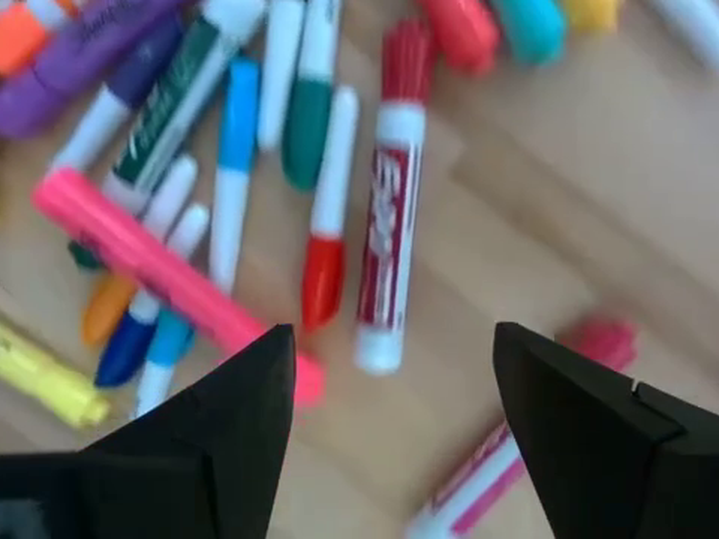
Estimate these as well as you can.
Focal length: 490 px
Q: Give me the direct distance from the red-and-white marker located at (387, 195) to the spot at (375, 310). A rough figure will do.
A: 40 mm.
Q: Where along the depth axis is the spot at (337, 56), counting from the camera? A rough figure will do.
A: 172 mm.
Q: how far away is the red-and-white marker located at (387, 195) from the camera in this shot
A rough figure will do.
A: 165 mm.
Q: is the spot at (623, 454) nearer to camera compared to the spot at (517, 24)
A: Yep.
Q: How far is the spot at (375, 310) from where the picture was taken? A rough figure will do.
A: 173 mm.
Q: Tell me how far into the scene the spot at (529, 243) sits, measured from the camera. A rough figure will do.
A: 178 mm.
